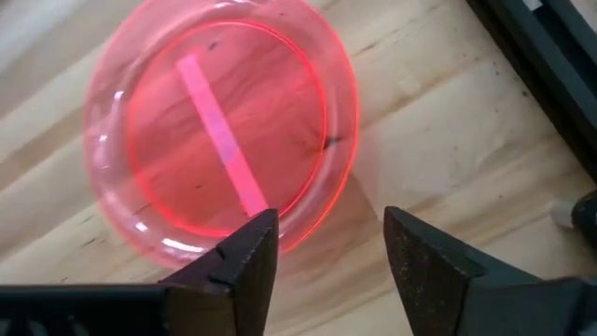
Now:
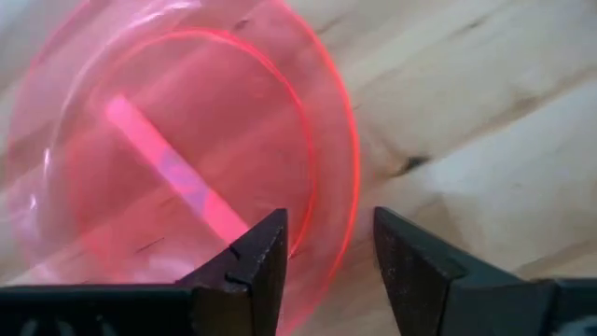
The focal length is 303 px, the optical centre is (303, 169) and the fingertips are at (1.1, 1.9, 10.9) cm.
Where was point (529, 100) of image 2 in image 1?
[405, 98]
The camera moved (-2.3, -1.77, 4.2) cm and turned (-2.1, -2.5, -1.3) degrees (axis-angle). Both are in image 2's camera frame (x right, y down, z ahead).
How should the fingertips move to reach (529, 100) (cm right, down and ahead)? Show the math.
In image 1: (405, 98)
Lens distortion: small
With the camera's turn undone = (405, 98) rotated by (2.1, 2.5, 1.3) degrees = (423, 87)
Parallax in x = 423 − 529 = -106 px
Pixels from centre = 423 − 303 = 120 px
Depth = (focal length × move right − pixels from centre × move ahead) ÷ parallax = (303 × (-2.3) − 120 × 4.2) ÷ (-106) = (-696.9 − 504) ÷ (-106) = -1200.9 ÷ (-106) = 11.3 cm
Right of the camera = (x − centre x) × depth ÷ focal length = (529 − 303) × 11.3 ÷ 303 = 8.4 cm
Down from the camera = (y − centre y) × depth ÷ focal length = (100 − 169) × 11.3 ÷ 303 = -2.6 cm
Offset = (right, down, depth) − fingertips = (8.4, -2.6, 11.3) − (1.1, 1.9, 10.9) = (7.3, -4.5, 0.4) cm
If I closed now, would that point be between the fingertips? no
